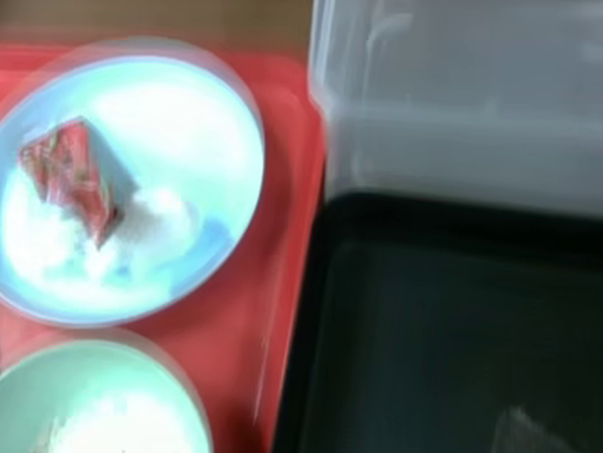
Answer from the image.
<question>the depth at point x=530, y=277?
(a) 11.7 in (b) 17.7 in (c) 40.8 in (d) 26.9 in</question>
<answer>a</answer>
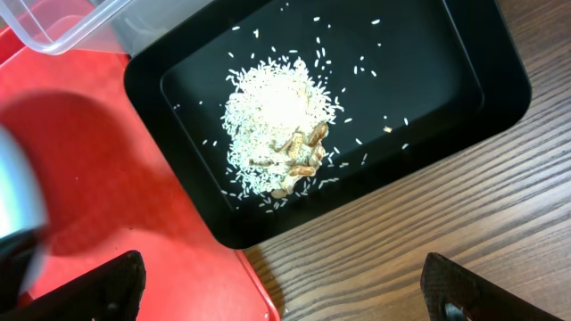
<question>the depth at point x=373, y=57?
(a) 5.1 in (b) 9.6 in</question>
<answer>b</answer>
